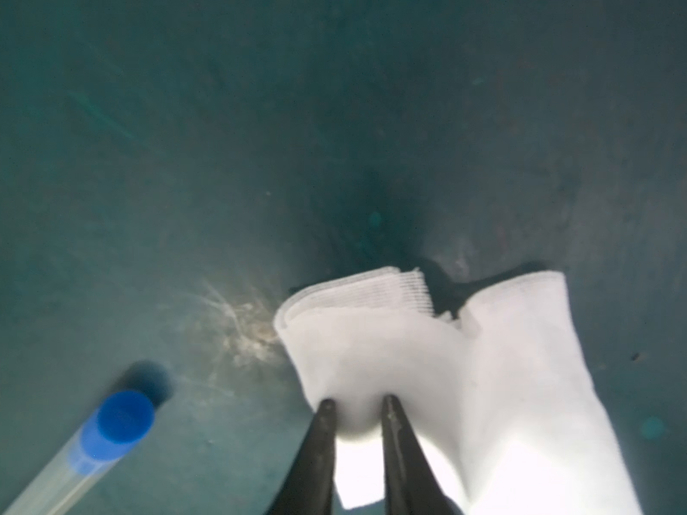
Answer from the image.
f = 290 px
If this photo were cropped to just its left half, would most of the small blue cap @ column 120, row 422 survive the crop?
Yes.

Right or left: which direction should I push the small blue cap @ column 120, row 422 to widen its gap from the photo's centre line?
Left.

